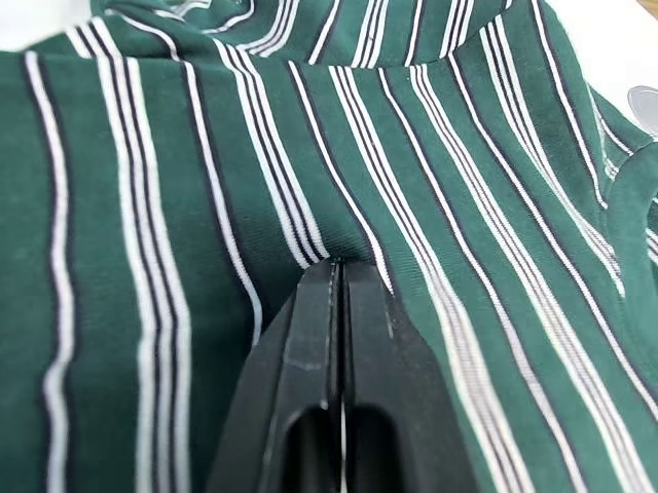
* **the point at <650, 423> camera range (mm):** 97
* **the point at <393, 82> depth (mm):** 148
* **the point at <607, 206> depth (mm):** 138
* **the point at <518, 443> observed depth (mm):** 89
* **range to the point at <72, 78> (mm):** 95
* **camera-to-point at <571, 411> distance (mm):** 95
